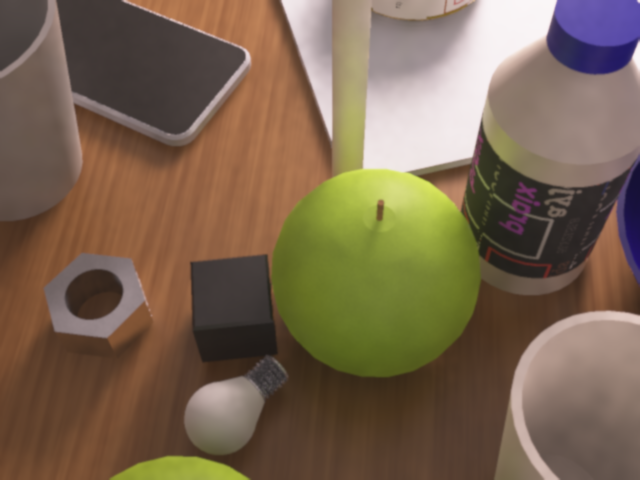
The camera depth at the bulb seen at (231, 408) is 32.3 cm.
Of the two, the bottle seen at (555, 146) and the nut seen at (90, 284), the farther is the nut.
The distance from the bottle seen at (555, 146) to the nut seen at (90, 284) is 20.6 cm.
Measured from the camera, the spot at pixel (486, 72) is 44.5 cm away.
As for the spot at pixel (269, 238) and the cube seen at (233, 308), the farther away is the spot at pixel (269, 238).
